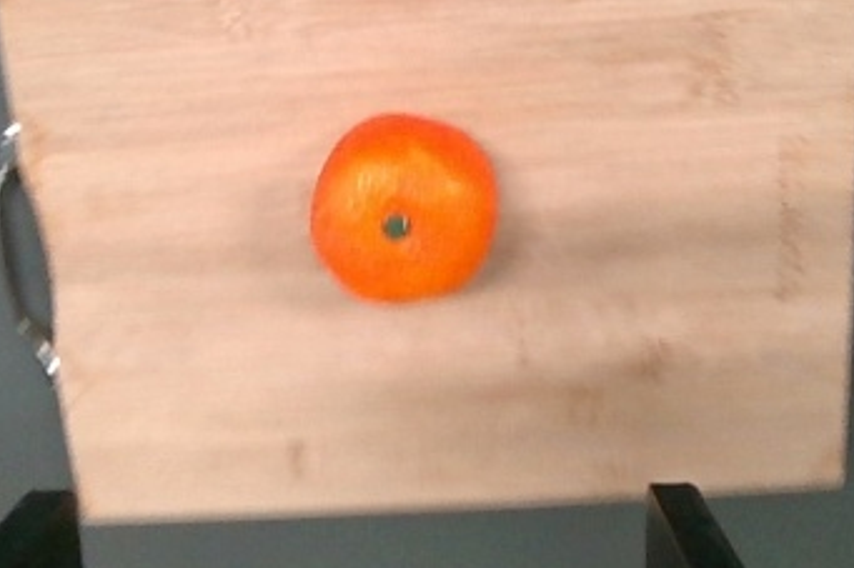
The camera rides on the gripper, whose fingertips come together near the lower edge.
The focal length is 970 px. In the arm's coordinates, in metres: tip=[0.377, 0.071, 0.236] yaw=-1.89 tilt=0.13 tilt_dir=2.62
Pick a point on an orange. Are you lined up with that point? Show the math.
Orange: pixel (406, 191)
Where the gripper would land: (411, 255)
Error right in the picture ≈ -0.001 m
Error up in the picture ≈ 0.023 m
Picture right, in the arm's axes = (cos(yaw), sin(yaw)) = (cos(-1.89), sin(-1.89)) = (-0.314, -0.949)
Picture up, in the arm's axes = (-sin(yaw), cos(yaw)) = (0.949, -0.314)
Move = error right * picture right + error up * picture up = -0.001 * (-0.314, -0.949) + 0.023 * (0.949, -0.314) = (0.022, -0.006) m
Goal = tip + move = (0.377, 0.071) + (0.022, -0.006) = (0.399, 0.065) m
Distance to move = sqrt(0.022^2 + (-0.006)^2) = 0.023 m
Lined up (within 0.02 m)? 0.023 >= 0.02, so no
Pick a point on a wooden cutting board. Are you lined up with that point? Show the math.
Wooden cutting board: pixel (652, 73)
Where the gripper would land: (411, 255)
Error right in the picture ≈ 0.092 m
Error up in the picture ≈ 0.057 m
Picture right, in the arm's axes = (cos(yaw), sin(yaw)) = (cos(-1.89), sin(-1.89)) = (-0.314, -0.949)
Picture up, in the arm's axes = (-sin(yaw), cos(yaw)) = (0.949, -0.314)
Move = error right * picture right + error up * picture up = 0.092 * (-0.314, -0.949) + 0.057 * (0.949, -0.314) = (0.025, -0.105) m
Goal = tip + move = (0.377, 0.071) + (0.025, -0.105) = (0.402, -0.034) m
Distance to move = sqrt(0.025^2 + (-0.105)^2) = 0.108 m
Lined up (within 0.02 m)? 0.108 >= 0.02, so no
